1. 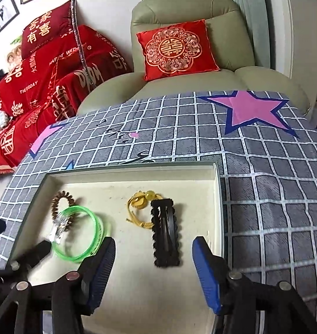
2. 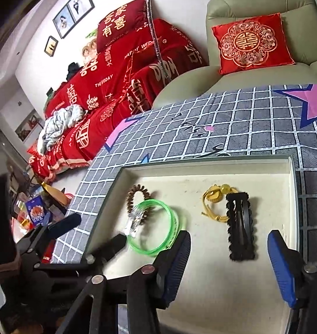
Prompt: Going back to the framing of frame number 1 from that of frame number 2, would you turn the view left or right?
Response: right

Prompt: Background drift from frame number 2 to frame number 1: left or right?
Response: left

